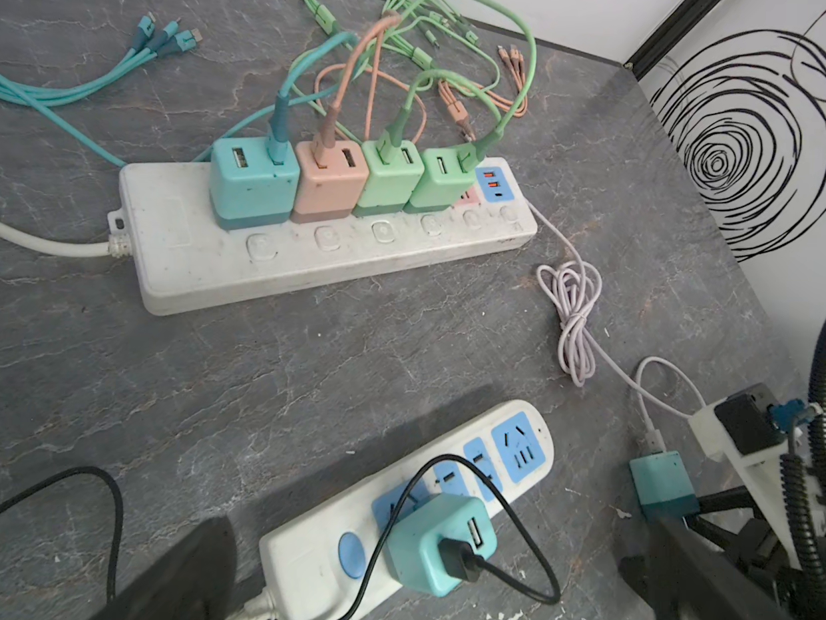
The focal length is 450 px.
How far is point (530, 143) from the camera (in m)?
0.506
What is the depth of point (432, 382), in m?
0.319
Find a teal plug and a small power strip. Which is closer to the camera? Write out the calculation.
Teal plug: at (452, 515), depth ≈ 20.7 cm
Small power strip: at (204, 266), depth ≈ 24.4 cm
Depths: 20.7 < 24.4
Closer to the camera: teal plug
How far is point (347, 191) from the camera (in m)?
0.272
